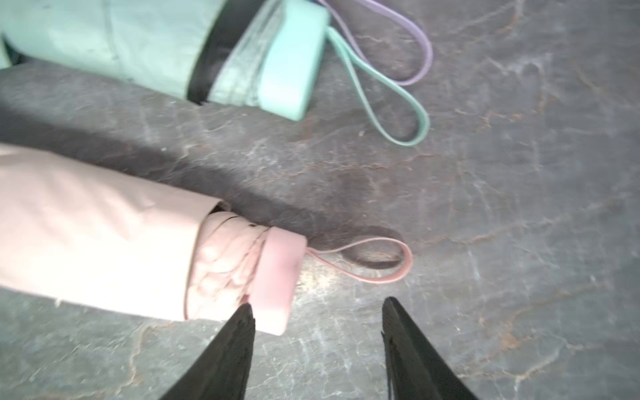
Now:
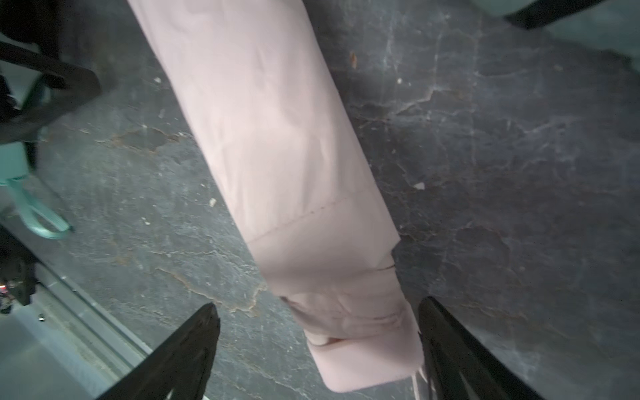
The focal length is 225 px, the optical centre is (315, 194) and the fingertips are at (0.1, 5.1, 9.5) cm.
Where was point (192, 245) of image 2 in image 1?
[53, 354]
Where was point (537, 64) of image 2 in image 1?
[233, 116]
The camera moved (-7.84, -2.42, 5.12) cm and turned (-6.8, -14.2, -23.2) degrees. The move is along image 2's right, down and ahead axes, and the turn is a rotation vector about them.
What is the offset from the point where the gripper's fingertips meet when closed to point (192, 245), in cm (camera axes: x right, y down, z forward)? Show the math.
In image 1: (53, 354)
Lens distortion: small
With the camera's turn undone = (53, 354) rotated by (6.8, 14.2, 23.2) degrees = (139, 213)
Shift in x = 139 - 192 = -53 px
Pixels from centre = 139 - 315 = -176 px
Depth = (focal length * move right - pixels from centre * move ahead) / shift = (225 * (-7.84) - (-176) * 5.12) / (-53) = (-1764 - (-901.12)) / (-53) = -862.88 / (-53) = 16.3 cm
Right of the camera ~ -8.9 cm
Down from the camera ~ 3.4 cm
Offset = (right, down, depth) - fingertips = (-8.9, 3.4, 16.3) - (0.1, 5.1, 9.5) = (-9.0, -1.7, 6.8) cm
Between the fingers? no
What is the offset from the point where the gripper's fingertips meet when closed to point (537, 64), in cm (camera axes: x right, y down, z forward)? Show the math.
In image 1: (233, 116)
Lens distortion: small
With the camera's turn undone = (233, 116) rotated by (6.8, 14.2, 23.2) degrees = (330, 73)
Shift in x = 330 - 537 = -207 px
Pixels from centre = 330 - 315 = 15 px
Depth = (focal length * move right - pixels from centre * move ahead) / shift = (225 * (-7.84) - 15 * 5.12) / (-207) = (-1764 - 76.8) / (-207) = -1840.8 / (-207) = 8.9 cm
Right of the camera ~ 8.8 cm
Down from the camera ~ -4.8 cm
Offset = (right, down, depth) - fingertips = (8.8, -4.8, 8.9) - (0.1, 5.1, 9.5) = (8.7, -9.9, -0.6) cm
Between the fingers? no
